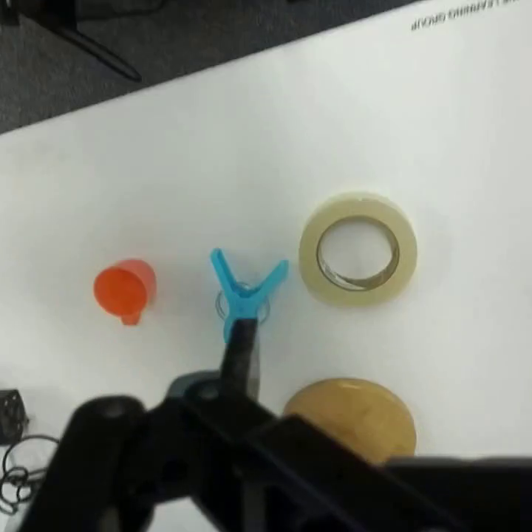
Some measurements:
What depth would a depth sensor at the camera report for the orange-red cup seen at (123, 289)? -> 555 mm
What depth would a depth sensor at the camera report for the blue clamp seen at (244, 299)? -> 567 mm
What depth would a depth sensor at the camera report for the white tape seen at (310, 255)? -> 542 mm
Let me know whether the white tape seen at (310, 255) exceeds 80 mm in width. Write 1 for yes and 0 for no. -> 1
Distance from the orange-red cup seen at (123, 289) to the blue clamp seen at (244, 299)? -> 124 mm
